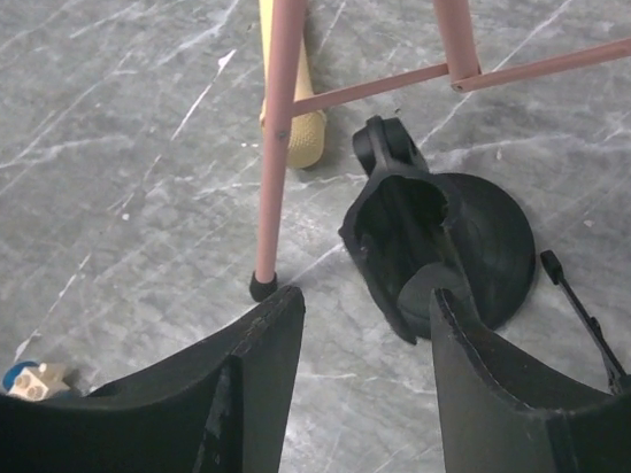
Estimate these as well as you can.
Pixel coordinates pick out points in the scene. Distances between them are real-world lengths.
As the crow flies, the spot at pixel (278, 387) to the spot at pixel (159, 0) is 50 centimetres.
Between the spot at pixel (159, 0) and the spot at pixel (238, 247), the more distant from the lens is the spot at pixel (159, 0).
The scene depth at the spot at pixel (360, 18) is 42 centimetres.
